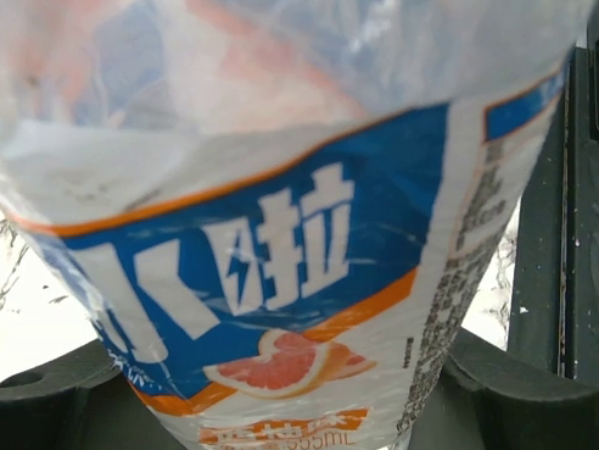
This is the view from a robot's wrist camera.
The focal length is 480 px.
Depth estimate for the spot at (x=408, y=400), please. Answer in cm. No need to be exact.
8
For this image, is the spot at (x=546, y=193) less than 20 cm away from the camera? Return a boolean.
false
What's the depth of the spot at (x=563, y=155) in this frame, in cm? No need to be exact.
34
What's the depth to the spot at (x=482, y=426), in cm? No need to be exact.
6
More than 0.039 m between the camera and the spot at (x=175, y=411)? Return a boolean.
true
